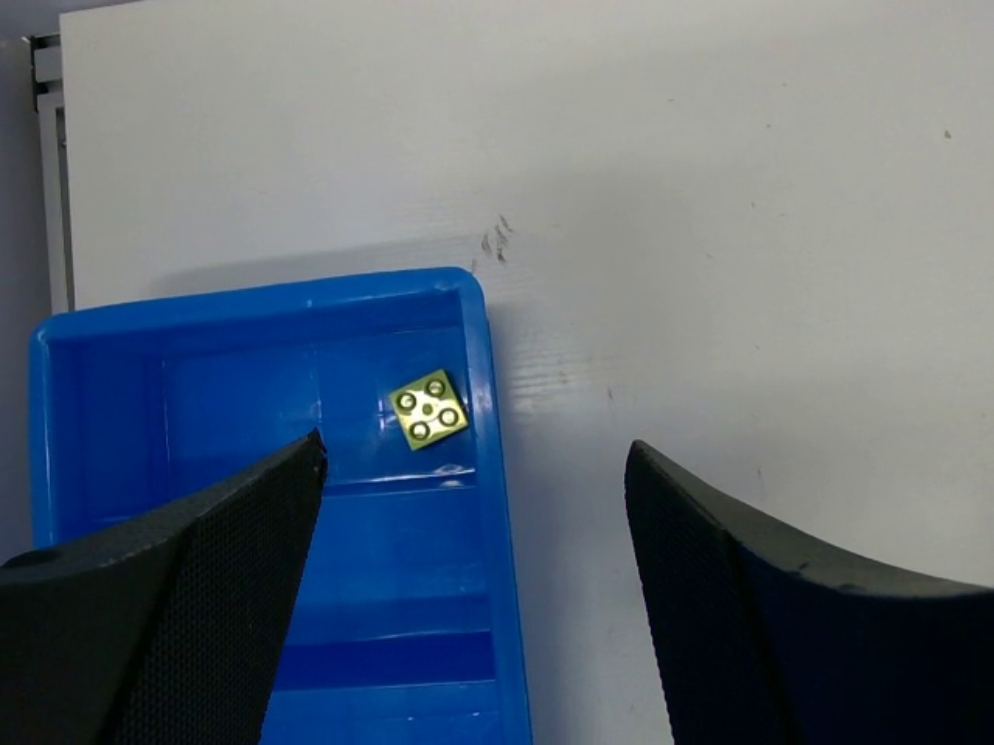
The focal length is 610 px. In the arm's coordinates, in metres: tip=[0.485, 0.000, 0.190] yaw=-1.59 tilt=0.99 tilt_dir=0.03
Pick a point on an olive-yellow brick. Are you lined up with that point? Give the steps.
Olive-yellow brick: pixel (427, 408)
Spot straight below the gripper: (500, 446)
Gap right in the image ≈ -0.041 m
Gap up in the image ≈ 0.018 m
Image right, in the arm's axes = (cos(yaw), sin(yaw)) = (cos(-1.59), sin(-1.59)) = (-0.019, -1.000)
Image up, in the arm's axes = (-sin(yaw), cos(yaw)) = (1.000, -0.019)
Move = gap right × image right + gap up × image up = -0.041 × (-0.019, -1.000) + 0.018 × (1.000, -0.019) = (0.019, 0.041) m
New position = tip + move = (0.485, 0.000) + (0.019, 0.041) = (0.504, 0.041) m
Distance to move = √(0.019² + 0.041²) = 0.045 m
Lined up (within 0.02 m)? 0.045 ≥ 0.02, so no
